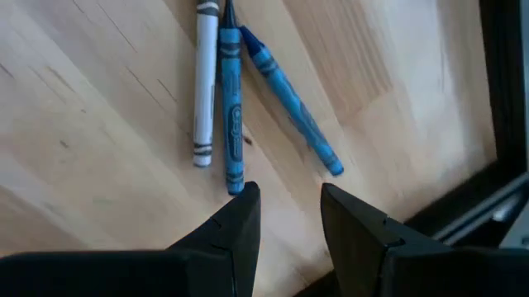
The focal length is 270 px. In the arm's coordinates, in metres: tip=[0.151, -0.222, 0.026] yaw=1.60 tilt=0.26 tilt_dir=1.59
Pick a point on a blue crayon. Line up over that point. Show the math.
Blue crayon: at (261, 57)
Where the gripper would land: (270, 158)
Offset right in the picture ~ -0.005 m
Offset up in the picture ~ 0.052 m
Picture right, in the arm's axes = (cos(yaw), sin(yaw)) = (cos(1.60), sin(1.60)) = (-0.029, 1.000)
Picture up, in the arm's axes = (-sin(yaw), cos(yaw)) = (-1.000, -0.029)
Move = offset right * picture right + offset up * picture up = -0.005 * (-0.029, 1.000) + 0.052 * (-1.000, -0.029) = (-0.052, -0.007) m
Target = tip + move = (0.151, -0.222) + (-0.052, -0.007) = (0.099, -0.229) m
Length of the move = sqrt((-0.052)**2 + (-0.007)**2) = 0.052 m
Already lined up (within 0.02 m)? 0.052 >= 0.02, so no
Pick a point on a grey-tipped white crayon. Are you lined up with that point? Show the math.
Grey-tipped white crayon: at (204, 44)
Where the gripper would land: (270, 158)
Offset right in the picture ~ -0.030 m
Offset up in the picture ~ 0.058 m
Picture right, in the arm's axes = (cos(yaw), sin(yaw)) = (cos(1.60), sin(1.60)) = (-0.029, 1.000)
Picture up, in the arm's axes = (-sin(yaw), cos(yaw)) = (-1.000, -0.029)
Move = offset right * picture right + offset up * picture up = -0.030 * (-0.029, 1.000) + 0.058 * (-1.000, -0.029) = (-0.057, -0.032) m
Target = tip + move = (0.151, -0.222) + (-0.057, -0.032) = (0.094, -0.254) m
Length of the move = sqrt((-0.057)**2 + (-0.032)**2) = 0.065 m
Lined up (within 0.02 m)? 0.065 >= 0.02, so no
